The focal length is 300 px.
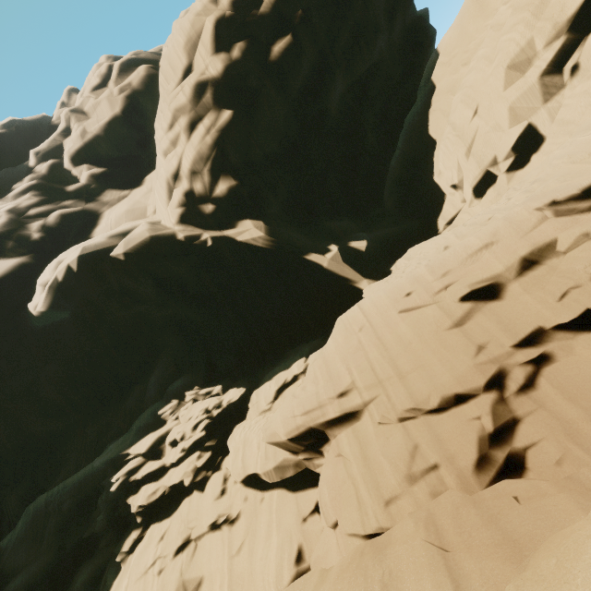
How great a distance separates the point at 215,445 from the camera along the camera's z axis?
14.9 metres

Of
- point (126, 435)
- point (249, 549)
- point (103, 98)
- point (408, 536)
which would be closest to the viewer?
point (408, 536)

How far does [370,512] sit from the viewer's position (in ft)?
26.0

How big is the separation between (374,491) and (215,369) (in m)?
14.3

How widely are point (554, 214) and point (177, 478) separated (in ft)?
57.6

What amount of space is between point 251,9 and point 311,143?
36.9 feet

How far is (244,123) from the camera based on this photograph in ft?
71.6

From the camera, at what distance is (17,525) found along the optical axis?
727 inches

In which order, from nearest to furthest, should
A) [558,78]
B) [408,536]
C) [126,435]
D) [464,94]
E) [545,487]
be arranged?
[545,487]
[408,536]
[558,78]
[464,94]
[126,435]

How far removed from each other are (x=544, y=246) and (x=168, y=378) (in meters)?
21.0

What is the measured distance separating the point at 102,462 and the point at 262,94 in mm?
26005

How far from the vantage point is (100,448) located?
64.2 ft

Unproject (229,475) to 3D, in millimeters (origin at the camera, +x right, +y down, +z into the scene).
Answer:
(-3008, 8182, 13461)

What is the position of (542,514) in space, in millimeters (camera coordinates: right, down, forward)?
(3256, 2890, 3895)

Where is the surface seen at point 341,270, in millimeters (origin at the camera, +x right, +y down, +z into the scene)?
(2765, -1536, 17875)

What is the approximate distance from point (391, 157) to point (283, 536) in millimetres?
25398

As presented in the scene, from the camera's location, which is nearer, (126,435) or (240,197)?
(126,435)

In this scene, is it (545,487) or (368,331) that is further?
(368,331)

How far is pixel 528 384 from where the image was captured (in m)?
7.89

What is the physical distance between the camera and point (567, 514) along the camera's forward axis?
12.2 ft

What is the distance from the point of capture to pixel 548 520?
3.77 metres

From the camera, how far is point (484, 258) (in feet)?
31.2

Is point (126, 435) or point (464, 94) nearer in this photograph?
point (464, 94)
